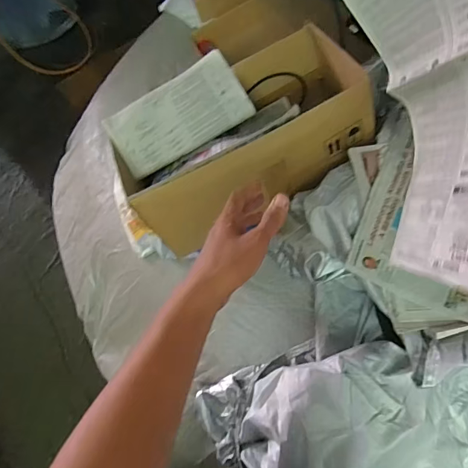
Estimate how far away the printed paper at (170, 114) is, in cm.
82.0
